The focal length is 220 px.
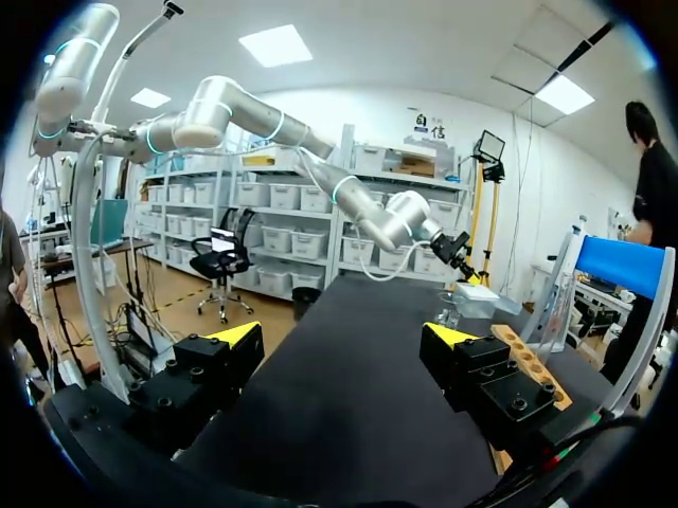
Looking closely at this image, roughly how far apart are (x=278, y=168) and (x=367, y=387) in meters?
2.08

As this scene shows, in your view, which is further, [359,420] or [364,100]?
[364,100]

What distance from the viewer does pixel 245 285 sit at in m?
2.21

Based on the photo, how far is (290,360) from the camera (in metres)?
0.32

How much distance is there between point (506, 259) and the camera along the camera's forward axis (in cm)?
209.7

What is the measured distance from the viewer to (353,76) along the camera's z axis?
81.21 inches

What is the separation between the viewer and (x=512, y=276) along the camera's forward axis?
210.8 centimetres

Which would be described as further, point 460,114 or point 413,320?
point 460,114

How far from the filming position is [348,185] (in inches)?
24.41

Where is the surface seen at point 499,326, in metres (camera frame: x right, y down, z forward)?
(0.263, 0.134, 0.291)

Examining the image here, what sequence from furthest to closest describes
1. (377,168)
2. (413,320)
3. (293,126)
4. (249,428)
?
(377,168) > (293,126) > (413,320) > (249,428)

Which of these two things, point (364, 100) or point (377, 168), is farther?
point (364, 100)

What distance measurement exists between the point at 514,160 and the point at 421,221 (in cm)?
247.1

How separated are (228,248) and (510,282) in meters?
3.04

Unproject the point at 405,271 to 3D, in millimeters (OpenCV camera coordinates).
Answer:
(543, 214, 1905)

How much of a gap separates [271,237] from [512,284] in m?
2.78

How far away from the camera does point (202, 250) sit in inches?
88.86

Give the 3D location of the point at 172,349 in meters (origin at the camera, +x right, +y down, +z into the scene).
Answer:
(-0.763, 0.459, 0.699)

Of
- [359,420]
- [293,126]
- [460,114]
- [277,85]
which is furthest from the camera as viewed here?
[277,85]

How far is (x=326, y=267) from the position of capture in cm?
204.5

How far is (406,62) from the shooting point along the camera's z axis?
5.378 feet

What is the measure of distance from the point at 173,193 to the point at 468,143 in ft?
12.48

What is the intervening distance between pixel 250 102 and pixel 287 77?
2467 mm
